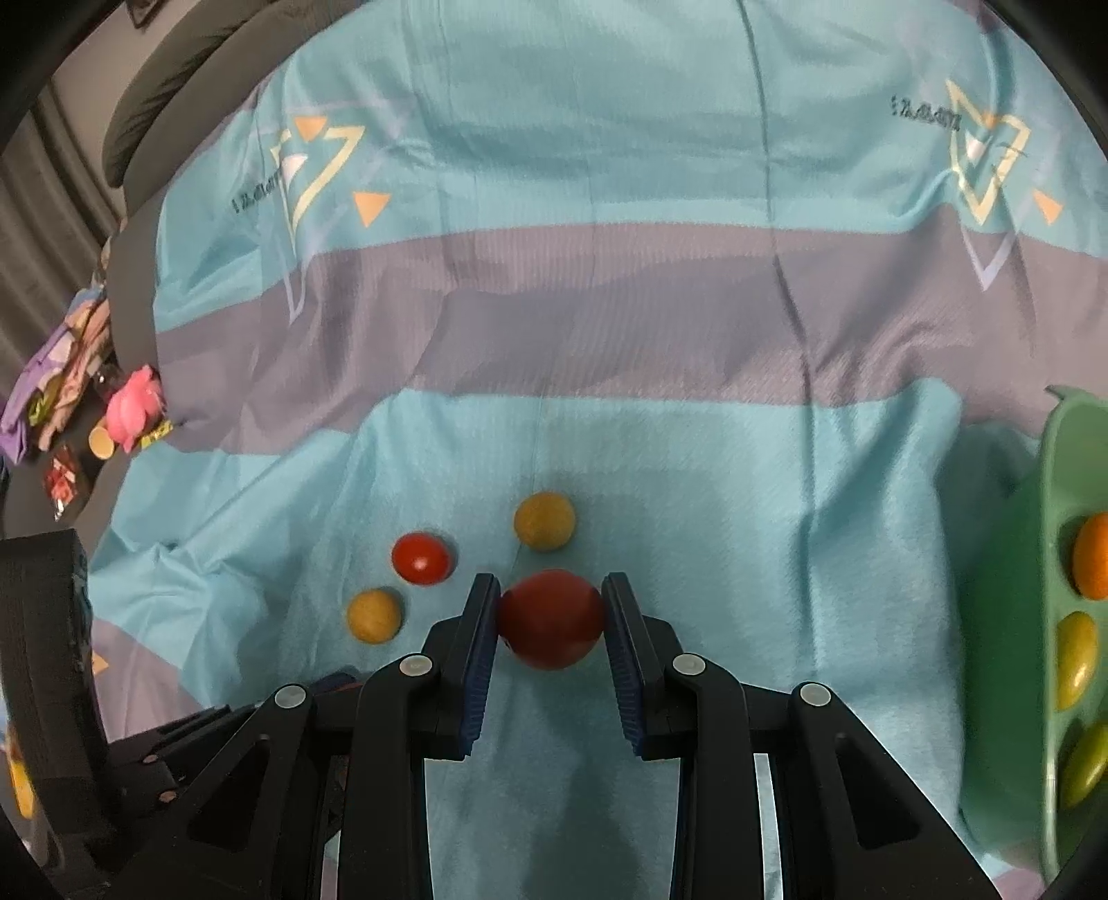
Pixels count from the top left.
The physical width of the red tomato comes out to 2.9 cm.
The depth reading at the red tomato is 10.6 cm.
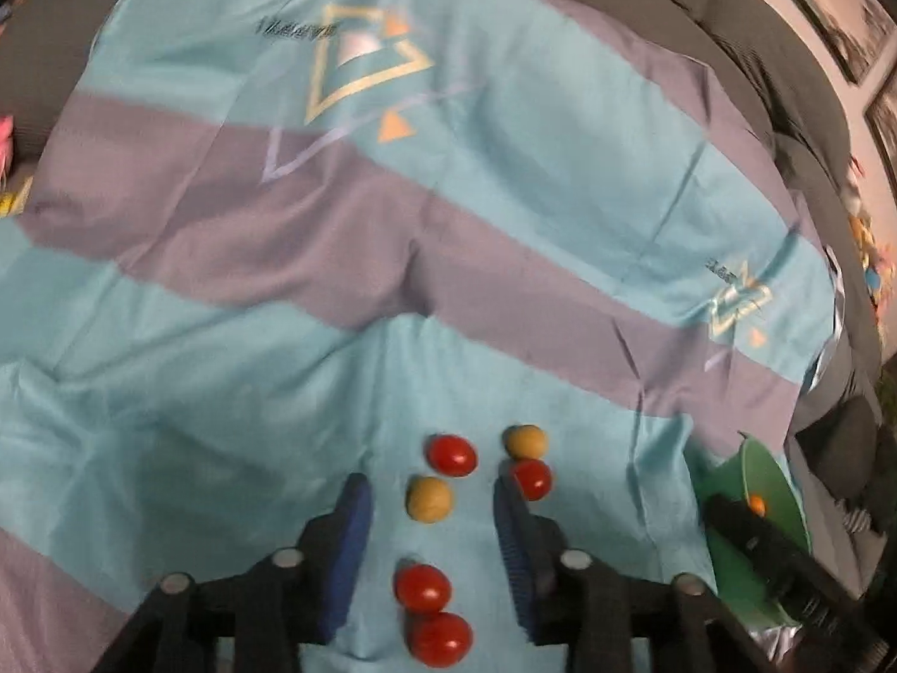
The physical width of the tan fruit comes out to 2.6 cm.
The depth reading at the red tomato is 23.5 cm.
